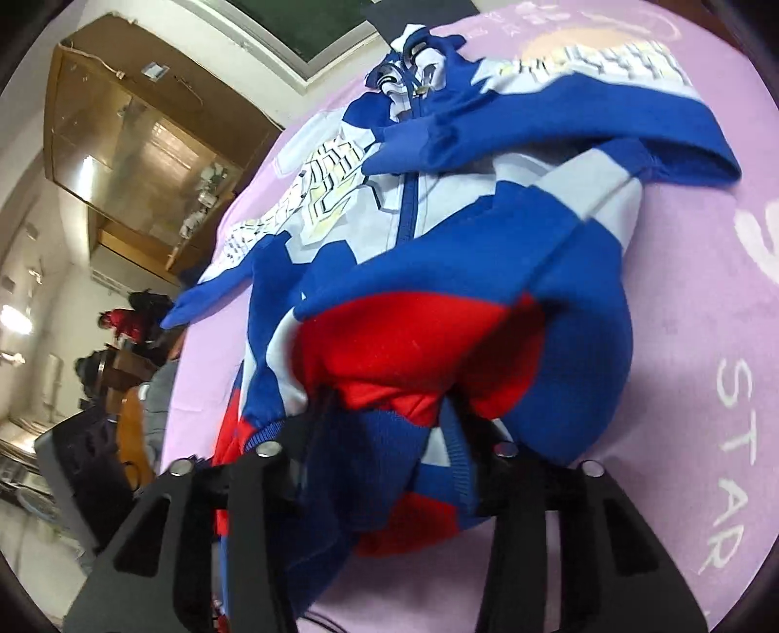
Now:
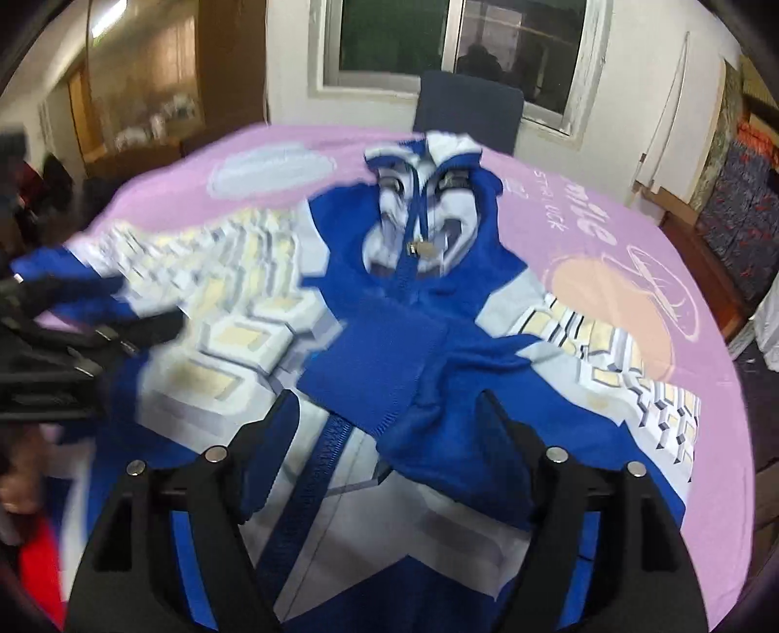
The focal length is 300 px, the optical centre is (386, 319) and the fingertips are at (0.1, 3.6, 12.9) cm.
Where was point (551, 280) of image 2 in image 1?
[522, 55]
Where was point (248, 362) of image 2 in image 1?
[352, 189]
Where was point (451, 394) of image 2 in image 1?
[456, 126]
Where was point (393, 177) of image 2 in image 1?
[384, 77]
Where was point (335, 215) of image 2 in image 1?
[362, 114]
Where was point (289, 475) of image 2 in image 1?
[396, 212]
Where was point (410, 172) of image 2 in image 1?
[392, 67]
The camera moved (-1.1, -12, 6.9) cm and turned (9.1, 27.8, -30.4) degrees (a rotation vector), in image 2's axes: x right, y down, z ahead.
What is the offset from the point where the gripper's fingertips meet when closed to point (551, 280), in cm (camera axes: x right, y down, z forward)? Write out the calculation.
In image 1: (522, 55)
Lens distortion: too large to triangulate
Estimated depth ≈ 22.4 cm
Right of the camera ≈ 13.9 cm
Down from the camera ≈ -3.3 cm
Offset = (right, down, depth) - fingertips = (13.9, -3.3, 22.4) - (0.1, 3.6, 12.9) = (13.8, -6.9, 9.5) cm
If I closed now, would that point be between the fingertips? no
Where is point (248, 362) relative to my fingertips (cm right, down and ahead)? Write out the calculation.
In image 1: (352, 189)
Lens distortion: too large to triangulate
Estimated depth ≈ 14.3 cm
Right of the camera ≈ -7.2 cm
Down from the camera ≈ 2.2 cm
Offset = (right, down, depth) - fingertips = (-7.2, 2.2, 14.3) - (0.1, 3.6, 12.9) = (-7.3, -1.4, 1.4) cm
If I closed now, would that point be between the fingertips? no
